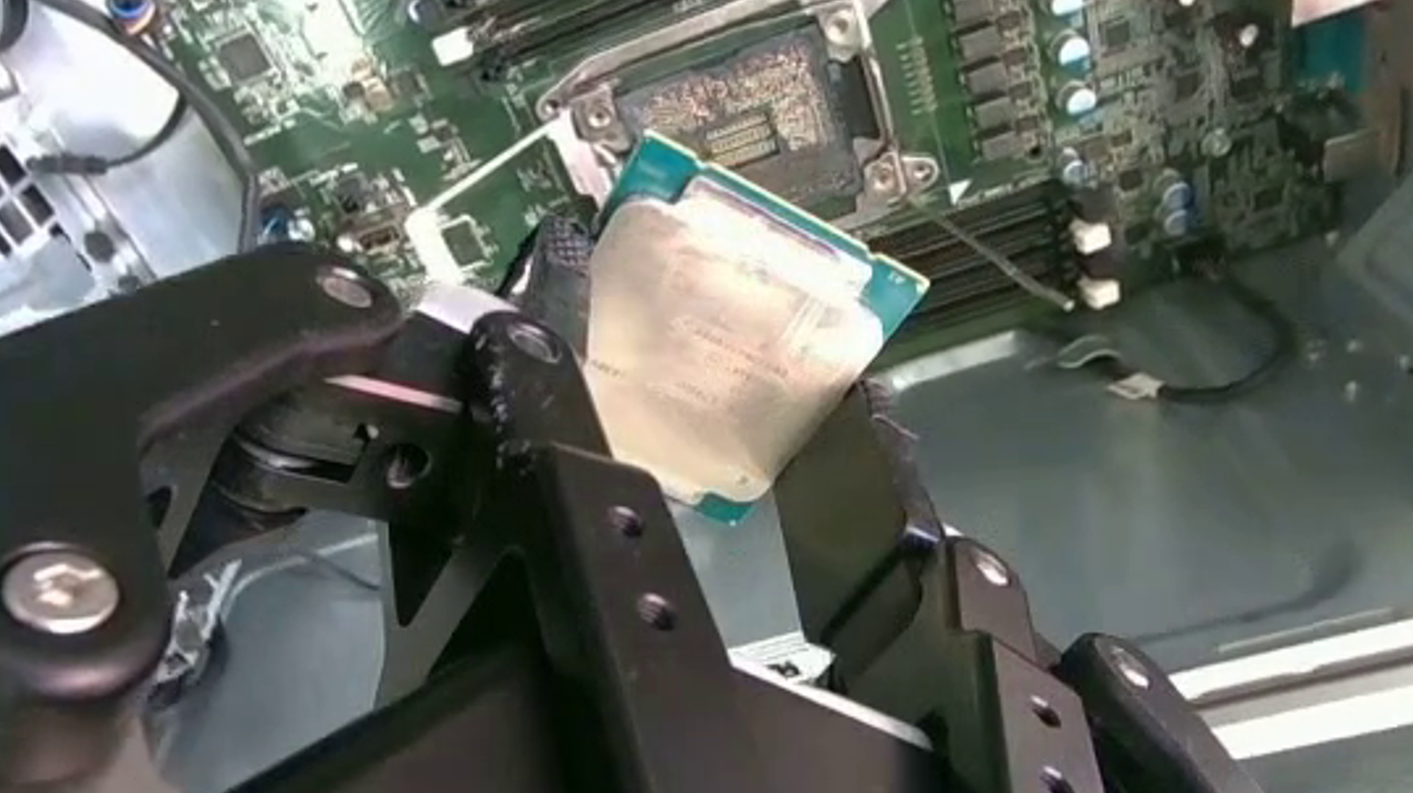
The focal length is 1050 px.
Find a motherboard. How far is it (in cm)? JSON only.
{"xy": [1041, 40], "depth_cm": 28.2}
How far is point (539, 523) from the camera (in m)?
0.085
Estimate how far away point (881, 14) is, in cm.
27.9
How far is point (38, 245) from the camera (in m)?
0.311
